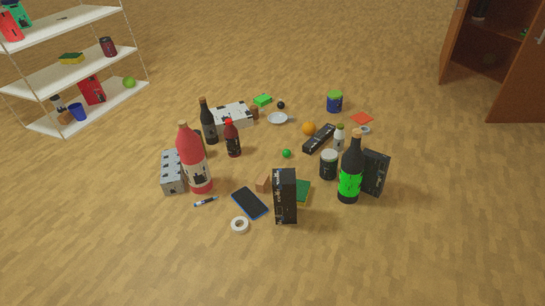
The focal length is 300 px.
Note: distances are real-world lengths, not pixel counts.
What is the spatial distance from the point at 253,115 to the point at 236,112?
8.8cm

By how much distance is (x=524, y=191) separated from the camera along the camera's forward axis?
1069 millimetres

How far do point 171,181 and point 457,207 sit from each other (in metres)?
1.02

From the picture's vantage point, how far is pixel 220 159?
1.30m

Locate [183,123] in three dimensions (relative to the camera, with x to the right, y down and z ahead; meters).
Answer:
(-0.290, -0.097, 0.981)

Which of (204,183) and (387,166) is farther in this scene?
(204,183)

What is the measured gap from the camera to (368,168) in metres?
1.03

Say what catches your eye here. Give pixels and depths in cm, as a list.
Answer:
- box (263, 99): 160.8 cm
- jar (328, 164): 110.8 cm

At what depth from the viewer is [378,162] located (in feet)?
3.26

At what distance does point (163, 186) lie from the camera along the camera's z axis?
3.698 feet

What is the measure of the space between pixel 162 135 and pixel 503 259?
1.41 meters

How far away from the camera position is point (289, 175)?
3.036ft

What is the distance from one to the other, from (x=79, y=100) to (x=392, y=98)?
178.3 cm

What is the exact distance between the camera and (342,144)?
49.11 inches

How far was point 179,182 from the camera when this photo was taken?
1.14 m

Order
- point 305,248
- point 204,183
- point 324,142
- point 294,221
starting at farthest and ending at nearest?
1. point 324,142
2. point 204,183
3. point 294,221
4. point 305,248

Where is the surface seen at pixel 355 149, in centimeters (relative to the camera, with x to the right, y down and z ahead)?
(25.9, -1.2, 93.5)

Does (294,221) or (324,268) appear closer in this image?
(324,268)
